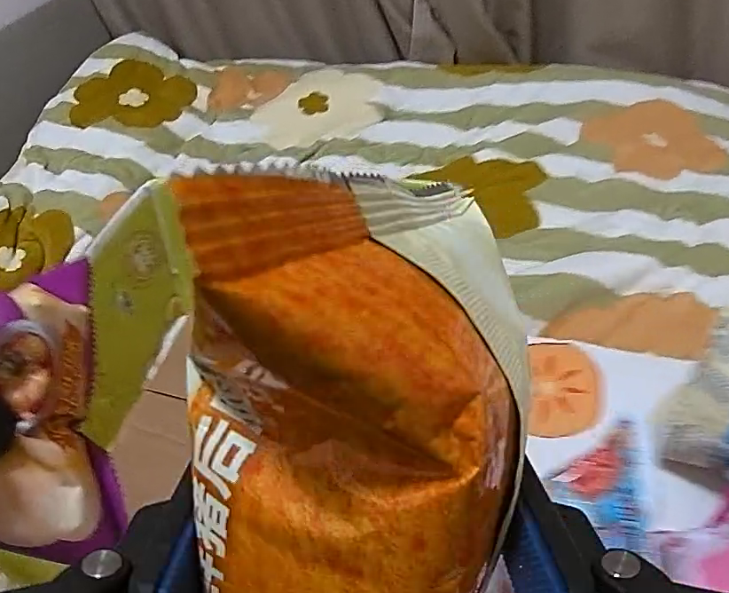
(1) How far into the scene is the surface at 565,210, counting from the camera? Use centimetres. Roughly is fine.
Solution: 79 centimetres.
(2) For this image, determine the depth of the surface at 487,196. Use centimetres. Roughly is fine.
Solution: 83 centimetres.
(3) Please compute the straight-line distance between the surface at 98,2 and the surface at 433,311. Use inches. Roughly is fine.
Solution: 67 inches.
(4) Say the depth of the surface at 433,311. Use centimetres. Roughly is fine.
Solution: 8 centimetres.
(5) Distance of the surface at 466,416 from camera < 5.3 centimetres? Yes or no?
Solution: No.
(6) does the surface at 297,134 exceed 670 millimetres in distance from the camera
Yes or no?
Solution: Yes.
